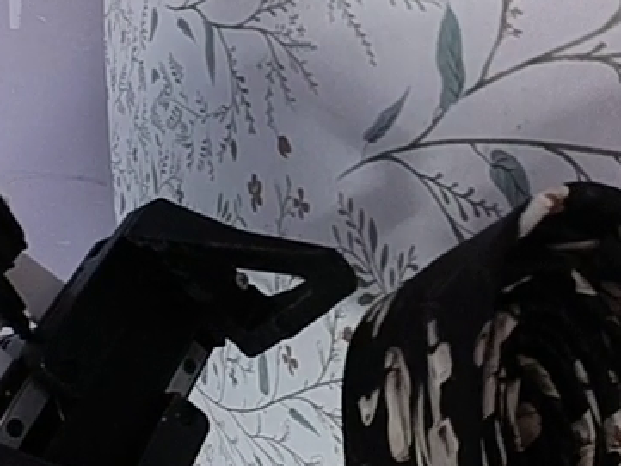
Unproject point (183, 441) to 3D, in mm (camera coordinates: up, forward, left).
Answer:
(-71, 188, 43)

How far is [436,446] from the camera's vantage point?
0.269ft

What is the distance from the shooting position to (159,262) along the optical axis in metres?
0.19

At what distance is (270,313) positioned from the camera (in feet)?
0.63

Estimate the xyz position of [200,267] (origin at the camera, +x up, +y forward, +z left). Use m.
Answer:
(-0.011, 0.184, 0.035)

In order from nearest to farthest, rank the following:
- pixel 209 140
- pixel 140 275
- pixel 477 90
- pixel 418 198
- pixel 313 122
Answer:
pixel 477 90 < pixel 418 198 < pixel 140 275 < pixel 313 122 < pixel 209 140

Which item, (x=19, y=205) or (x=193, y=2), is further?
(x=19, y=205)

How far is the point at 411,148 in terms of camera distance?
170 mm

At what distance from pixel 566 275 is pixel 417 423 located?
0.118 feet

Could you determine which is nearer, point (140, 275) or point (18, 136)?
point (140, 275)

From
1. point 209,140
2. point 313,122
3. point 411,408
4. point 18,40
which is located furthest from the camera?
point 18,40

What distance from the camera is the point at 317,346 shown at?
240mm

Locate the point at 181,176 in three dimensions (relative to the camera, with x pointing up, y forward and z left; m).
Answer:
(0.037, 0.380, 0.085)

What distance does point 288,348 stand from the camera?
266 millimetres

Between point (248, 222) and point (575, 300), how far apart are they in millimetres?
208

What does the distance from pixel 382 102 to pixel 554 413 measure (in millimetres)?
114

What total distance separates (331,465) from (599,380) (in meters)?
0.17

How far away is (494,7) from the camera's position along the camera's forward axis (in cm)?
13.3

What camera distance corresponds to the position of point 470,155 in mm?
150

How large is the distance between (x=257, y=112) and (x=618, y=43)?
181 millimetres

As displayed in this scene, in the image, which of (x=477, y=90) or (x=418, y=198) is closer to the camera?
(x=477, y=90)

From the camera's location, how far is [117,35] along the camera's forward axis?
531 mm

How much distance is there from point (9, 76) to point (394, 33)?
1.921ft
